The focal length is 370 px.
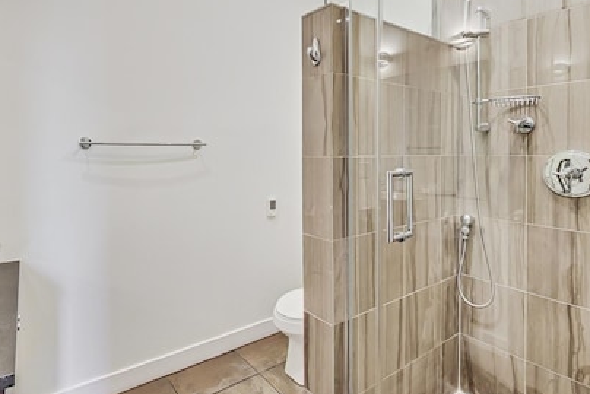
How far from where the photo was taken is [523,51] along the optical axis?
174 centimetres

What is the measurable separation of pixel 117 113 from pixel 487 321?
2.11 meters

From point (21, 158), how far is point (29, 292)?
2.04ft

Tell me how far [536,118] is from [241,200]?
1.57m

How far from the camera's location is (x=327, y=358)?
138 cm

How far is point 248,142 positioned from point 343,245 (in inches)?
47.7

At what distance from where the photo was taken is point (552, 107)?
1.68 metres

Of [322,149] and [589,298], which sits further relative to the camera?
[589,298]

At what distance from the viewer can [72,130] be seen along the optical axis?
165cm

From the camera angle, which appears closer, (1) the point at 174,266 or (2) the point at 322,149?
(2) the point at 322,149

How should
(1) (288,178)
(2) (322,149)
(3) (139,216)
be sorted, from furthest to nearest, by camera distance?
1. (1) (288,178)
2. (3) (139,216)
3. (2) (322,149)

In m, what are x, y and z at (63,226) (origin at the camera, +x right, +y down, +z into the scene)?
(-1.12, 0.14, 1.65)

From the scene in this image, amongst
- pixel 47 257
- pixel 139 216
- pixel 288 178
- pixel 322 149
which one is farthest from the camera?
pixel 288 178

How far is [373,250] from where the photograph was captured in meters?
1.49

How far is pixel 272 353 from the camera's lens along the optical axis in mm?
2347

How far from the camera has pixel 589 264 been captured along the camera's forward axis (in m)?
1.64

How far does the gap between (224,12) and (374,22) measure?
43.8 inches

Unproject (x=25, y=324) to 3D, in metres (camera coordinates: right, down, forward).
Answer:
(-1.26, 0.60, 1.58)

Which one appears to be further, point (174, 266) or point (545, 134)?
point (174, 266)

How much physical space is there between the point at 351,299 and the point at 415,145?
2.38 feet

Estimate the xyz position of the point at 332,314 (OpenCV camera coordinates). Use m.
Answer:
(0.12, 0.42, 1.35)

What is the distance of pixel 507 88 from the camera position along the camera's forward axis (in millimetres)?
1794

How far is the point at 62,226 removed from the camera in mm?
1645
